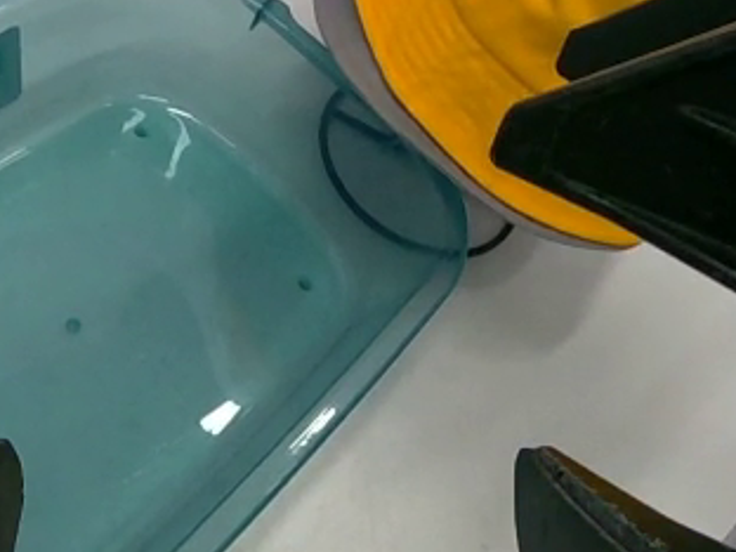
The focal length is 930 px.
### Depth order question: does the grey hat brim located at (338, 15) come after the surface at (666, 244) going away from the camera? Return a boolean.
true

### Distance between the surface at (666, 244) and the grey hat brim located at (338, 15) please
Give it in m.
roughly 0.325 m

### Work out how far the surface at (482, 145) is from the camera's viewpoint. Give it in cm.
roughly 44.4 cm

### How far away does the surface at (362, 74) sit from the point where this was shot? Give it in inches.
roughly 18.0 in

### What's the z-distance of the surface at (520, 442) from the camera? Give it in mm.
roughly 531 mm

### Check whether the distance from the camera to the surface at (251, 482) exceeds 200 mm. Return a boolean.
true

